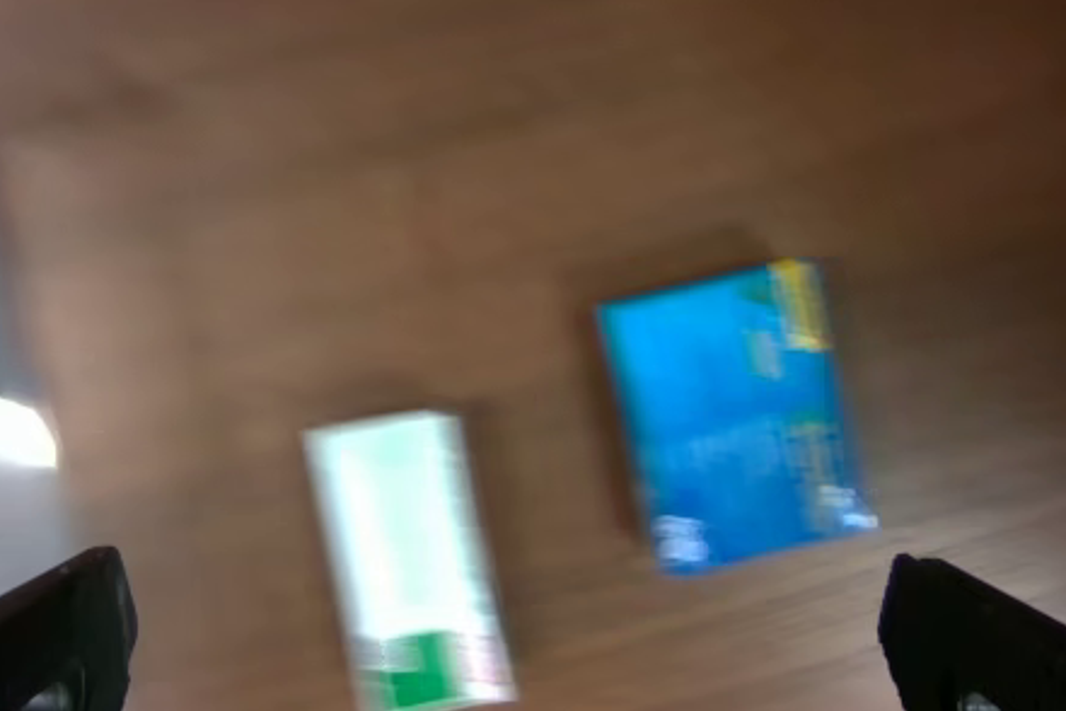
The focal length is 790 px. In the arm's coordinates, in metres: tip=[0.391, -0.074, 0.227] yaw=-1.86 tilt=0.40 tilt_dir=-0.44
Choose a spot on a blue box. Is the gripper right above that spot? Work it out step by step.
Blue box: pixel (719, 354)
Going straight down, the gripper lands at: (494, 364)
Gap right in the image ≈ 0.086 m
Gap up in the image ≈ 0.008 m
Image right, in the arm's axes = (cos(yaw), sin(yaw)) = (cos(-1.86), sin(-1.86)) = (-0.285, -0.958)
Image up, in the arm's axes = (-sin(yaw), cos(yaw)) = (0.958, -0.285)
Move = gap right × image right + gap up × image up = 0.086 × (-0.285, -0.958) + 0.008 × (0.958, -0.285) = (-0.017, -0.085) m
Goal = tip + move = (0.391, -0.074) + (-0.017, -0.085) = (0.374, -0.159) m
Length of the move = √((-0.017)² + (-0.085)²) = 0.087 m
Lined up (within 0.02 m)? 0.087 ≥ 0.02, so no
